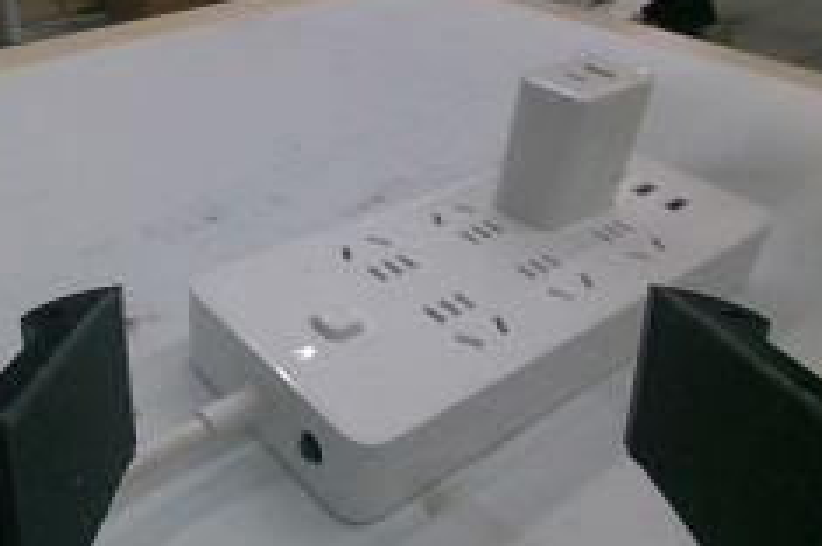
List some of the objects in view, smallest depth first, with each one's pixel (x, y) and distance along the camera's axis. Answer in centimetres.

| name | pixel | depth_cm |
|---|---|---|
| white power strip | [386, 351] | 21.0 |
| white charger adapter | [571, 134] | 24.8 |

